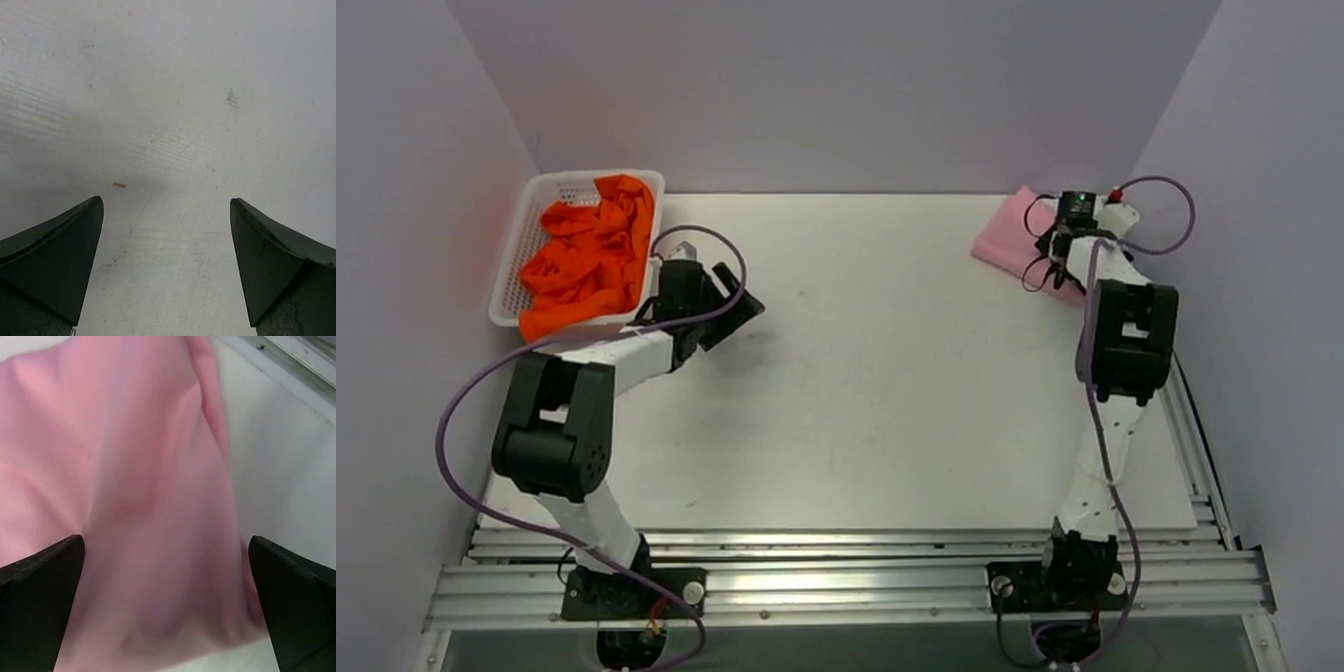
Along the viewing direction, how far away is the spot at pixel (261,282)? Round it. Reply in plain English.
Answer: As far as I can tell, the spot at pixel (261,282) is 9 cm from the camera.
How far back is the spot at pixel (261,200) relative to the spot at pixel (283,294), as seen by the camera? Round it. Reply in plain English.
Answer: Along the optical axis, the spot at pixel (261,200) is offset behind the spot at pixel (283,294) by 22 cm.
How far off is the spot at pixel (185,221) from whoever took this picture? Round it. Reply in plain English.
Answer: The picture puts the spot at pixel (185,221) at a depth of 24 cm.
